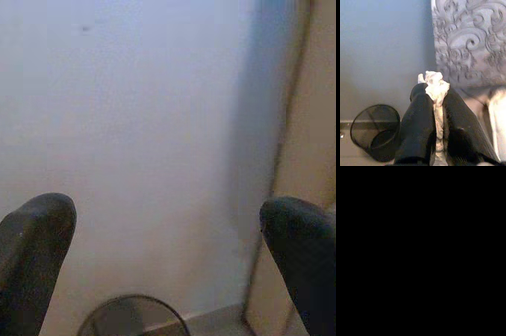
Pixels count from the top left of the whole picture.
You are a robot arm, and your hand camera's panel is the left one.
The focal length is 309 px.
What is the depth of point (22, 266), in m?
0.07
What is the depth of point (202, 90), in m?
0.54
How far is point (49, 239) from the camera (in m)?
0.08
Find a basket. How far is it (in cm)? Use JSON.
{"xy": [131, 328], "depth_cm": 79.4}
